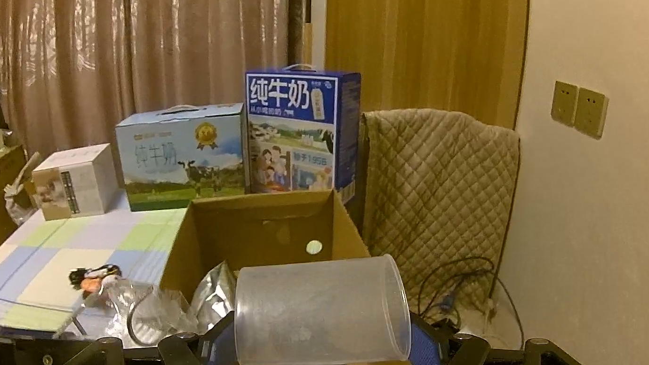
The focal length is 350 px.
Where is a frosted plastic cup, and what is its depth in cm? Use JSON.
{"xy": [319, 310], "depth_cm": 12.5}
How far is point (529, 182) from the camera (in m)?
0.752
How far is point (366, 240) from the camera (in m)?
0.821
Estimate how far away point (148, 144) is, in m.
0.638
